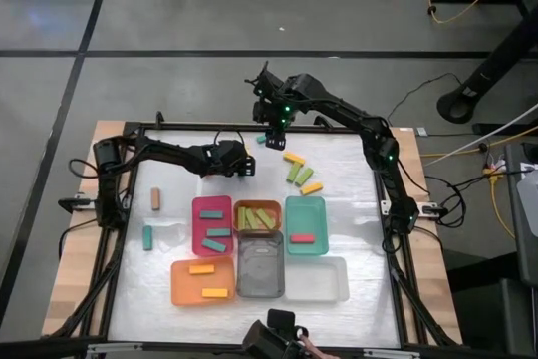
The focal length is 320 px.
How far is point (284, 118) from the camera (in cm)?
86.1
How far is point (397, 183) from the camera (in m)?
0.839
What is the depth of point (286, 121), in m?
0.877
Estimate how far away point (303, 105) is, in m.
0.770
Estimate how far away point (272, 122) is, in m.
0.891
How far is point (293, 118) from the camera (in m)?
0.872
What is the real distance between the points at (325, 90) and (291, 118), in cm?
13.7
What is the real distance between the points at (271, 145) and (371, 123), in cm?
27.2
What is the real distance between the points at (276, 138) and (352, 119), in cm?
23.0
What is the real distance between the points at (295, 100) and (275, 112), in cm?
12.1
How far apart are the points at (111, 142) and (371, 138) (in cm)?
60.4
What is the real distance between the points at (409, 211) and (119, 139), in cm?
81.2
